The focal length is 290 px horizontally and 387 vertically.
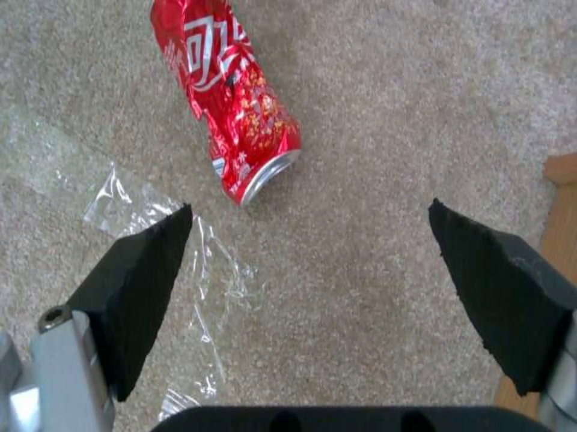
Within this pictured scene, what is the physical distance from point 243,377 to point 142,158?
0.528 ft

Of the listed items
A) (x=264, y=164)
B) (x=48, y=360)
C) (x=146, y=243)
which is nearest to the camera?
(x=48, y=360)

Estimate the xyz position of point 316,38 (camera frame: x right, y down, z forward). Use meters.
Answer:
(0.025, -0.115, 0.253)

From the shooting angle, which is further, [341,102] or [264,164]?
[341,102]

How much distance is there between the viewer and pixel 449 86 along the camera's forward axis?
25.5 cm

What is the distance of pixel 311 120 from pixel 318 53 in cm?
4.4

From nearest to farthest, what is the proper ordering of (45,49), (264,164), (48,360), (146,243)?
(48,360) → (146,243) → (264,164) → (45,49)

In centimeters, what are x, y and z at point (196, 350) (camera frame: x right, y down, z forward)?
(-7.6, 8.4, 24.3)

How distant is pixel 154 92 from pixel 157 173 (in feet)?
0.170

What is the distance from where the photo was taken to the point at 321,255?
0.248 meters

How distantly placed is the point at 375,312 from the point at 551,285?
18.1 centimetres

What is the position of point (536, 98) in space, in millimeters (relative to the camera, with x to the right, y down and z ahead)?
(219, -77, 256)

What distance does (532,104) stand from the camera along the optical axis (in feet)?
0.839

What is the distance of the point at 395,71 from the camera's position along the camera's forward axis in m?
0.255

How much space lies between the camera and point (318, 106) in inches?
9.91

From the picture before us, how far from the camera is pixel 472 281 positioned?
0.099m

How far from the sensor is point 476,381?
0.250 metres

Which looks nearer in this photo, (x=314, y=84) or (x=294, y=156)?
(x=294, y=156)

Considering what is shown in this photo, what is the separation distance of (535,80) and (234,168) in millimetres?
269

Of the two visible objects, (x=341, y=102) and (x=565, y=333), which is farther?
(x=341, y=102)

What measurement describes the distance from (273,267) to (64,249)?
0.172 meters

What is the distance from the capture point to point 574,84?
0.256 metres

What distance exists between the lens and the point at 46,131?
241mm
